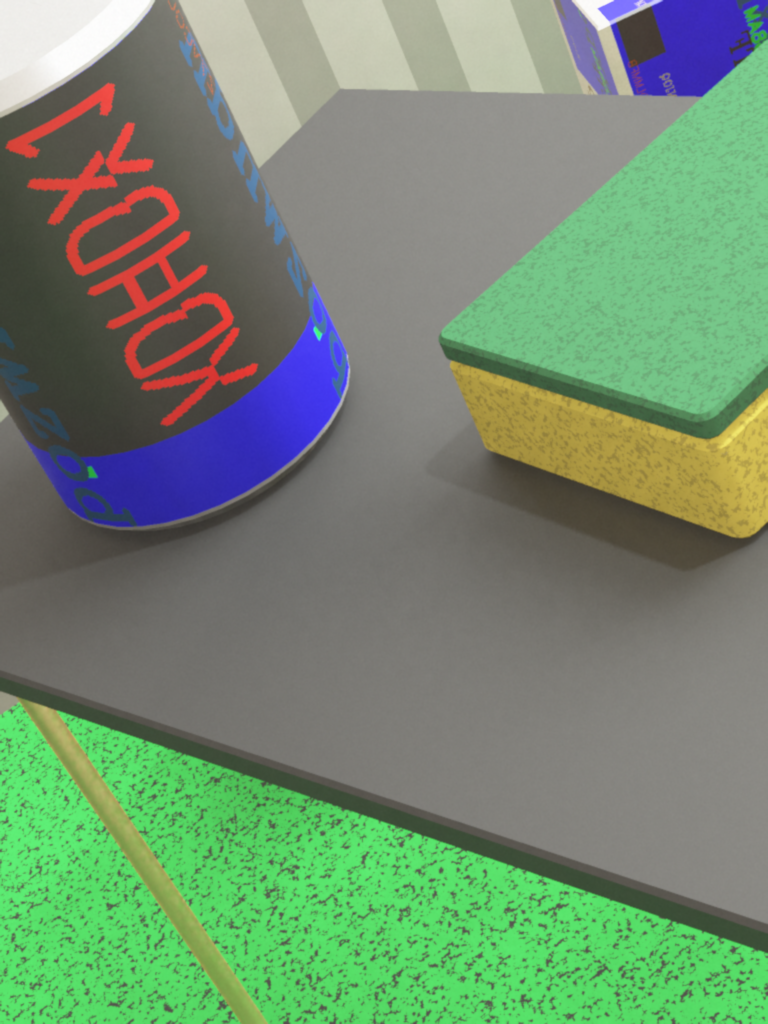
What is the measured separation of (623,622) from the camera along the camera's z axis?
0.368 metres

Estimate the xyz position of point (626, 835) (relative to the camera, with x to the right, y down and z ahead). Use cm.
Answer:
(4.0, 5.3, 32.9)

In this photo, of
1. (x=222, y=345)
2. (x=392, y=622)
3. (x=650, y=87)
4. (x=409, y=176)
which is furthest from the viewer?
(x=650, y=87)

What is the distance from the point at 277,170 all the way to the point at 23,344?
164mm

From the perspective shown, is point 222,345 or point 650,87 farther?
point 650,87

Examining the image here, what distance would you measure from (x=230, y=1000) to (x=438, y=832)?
0.761ft

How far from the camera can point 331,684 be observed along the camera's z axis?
385 mm

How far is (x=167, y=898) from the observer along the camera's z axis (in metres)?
0.536

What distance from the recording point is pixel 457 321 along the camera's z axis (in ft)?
1.330

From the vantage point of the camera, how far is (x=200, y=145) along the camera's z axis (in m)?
0.404

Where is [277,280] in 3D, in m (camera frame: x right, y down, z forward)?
(-0.023, -0.049, 0.427)

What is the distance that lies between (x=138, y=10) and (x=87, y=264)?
1.97 inches

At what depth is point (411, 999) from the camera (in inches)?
25.64

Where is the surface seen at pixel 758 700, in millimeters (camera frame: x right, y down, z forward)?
(64, 32, 341)

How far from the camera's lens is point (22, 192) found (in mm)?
387

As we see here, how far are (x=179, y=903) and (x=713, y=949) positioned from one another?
18.0 cm

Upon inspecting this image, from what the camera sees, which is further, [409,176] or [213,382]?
[409,176]

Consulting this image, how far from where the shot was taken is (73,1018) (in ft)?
2.298

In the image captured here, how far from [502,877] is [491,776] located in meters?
0.335

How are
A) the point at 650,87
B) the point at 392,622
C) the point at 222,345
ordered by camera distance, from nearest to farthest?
1. the point at 392,622
2. the point at 222,345
3. the point at 650,87

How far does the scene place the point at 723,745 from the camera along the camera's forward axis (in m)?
0.336

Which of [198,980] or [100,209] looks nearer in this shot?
[100,209]

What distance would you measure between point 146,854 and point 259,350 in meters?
0.165
